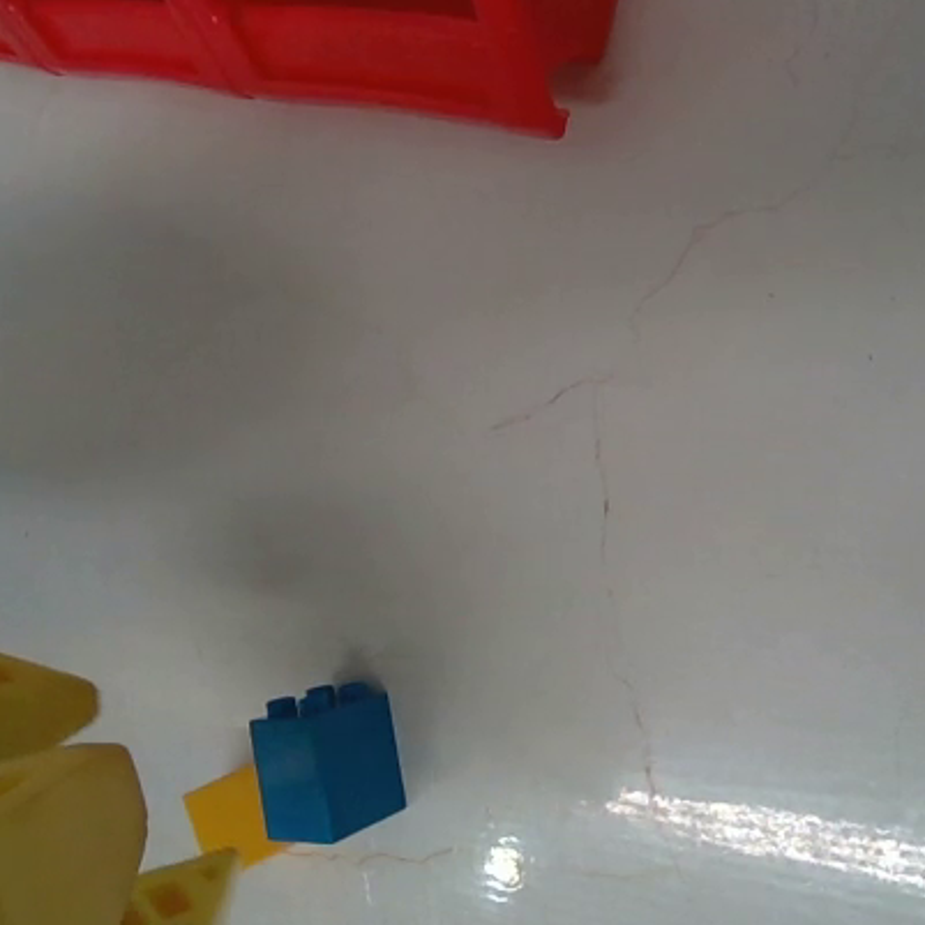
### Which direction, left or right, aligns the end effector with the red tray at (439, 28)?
Left.

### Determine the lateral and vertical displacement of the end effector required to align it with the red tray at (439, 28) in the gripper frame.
1.4 in left, then 2.7 in up.

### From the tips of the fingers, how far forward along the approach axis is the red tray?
6.7 in.

